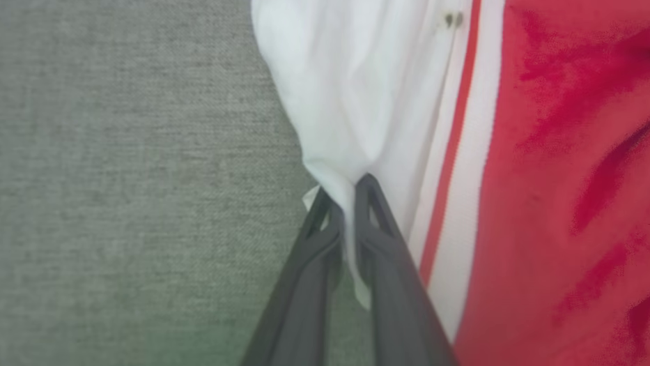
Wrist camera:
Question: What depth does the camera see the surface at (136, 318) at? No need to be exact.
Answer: The camera is 11 cm from the surface at (136, 318).

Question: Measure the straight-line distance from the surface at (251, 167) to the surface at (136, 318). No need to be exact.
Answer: It's about 5 cm.

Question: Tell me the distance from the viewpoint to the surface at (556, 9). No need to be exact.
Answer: Close to 10 cm.

